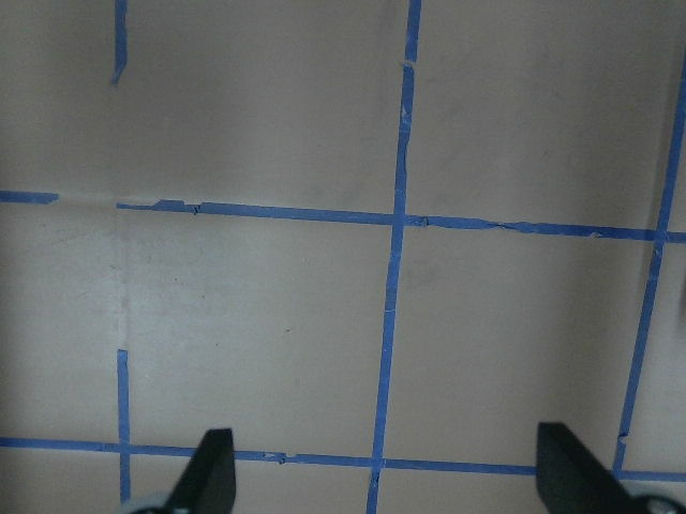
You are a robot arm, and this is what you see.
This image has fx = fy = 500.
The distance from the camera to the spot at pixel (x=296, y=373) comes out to 46.8 cm.
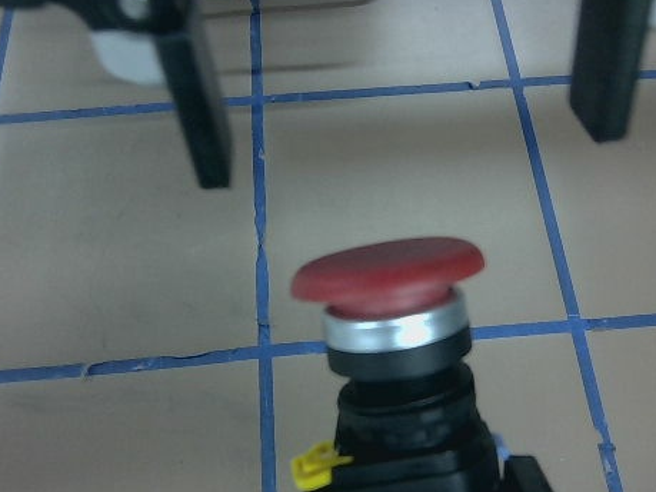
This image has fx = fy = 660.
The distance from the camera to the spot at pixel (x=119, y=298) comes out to 52.6 cm.
